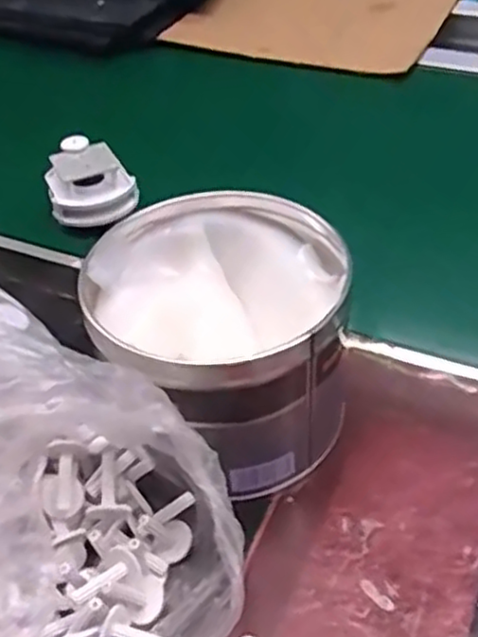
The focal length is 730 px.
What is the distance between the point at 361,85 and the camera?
2.432ft

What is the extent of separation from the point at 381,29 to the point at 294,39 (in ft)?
0.34

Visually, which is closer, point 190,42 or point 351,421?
point 351,421

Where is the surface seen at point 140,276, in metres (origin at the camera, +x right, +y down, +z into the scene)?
(-0.053, -0.023, 0.389)

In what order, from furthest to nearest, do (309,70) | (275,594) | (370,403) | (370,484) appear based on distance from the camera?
(309,70) > (370,403) > (370,484) > (275,594)

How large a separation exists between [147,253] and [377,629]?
215 mm

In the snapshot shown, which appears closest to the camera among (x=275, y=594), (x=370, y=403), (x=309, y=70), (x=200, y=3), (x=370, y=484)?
(x=275, y=594)

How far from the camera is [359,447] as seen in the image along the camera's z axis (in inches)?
15.12

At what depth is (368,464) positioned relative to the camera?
1.236ft

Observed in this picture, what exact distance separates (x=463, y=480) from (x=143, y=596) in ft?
0.55

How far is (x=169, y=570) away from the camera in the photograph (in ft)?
1.10

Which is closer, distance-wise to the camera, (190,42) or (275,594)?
(275,594)

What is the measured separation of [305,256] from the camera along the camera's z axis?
1.245 feet

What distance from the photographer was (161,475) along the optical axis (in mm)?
345

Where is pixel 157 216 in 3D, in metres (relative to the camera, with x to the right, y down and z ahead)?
(-0.043, -0.054, 0.383)

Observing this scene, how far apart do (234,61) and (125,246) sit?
1.481 ft

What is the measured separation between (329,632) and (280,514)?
61mm

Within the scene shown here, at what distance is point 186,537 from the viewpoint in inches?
13.66

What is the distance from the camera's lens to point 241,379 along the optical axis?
0.31 metres

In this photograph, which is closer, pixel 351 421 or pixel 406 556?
pixel 406 556

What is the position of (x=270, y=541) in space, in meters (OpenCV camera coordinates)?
(0.015, 0.107, 0.346)

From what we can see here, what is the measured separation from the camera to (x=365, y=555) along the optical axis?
34.1 cm

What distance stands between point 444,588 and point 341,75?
55.0 centimetres
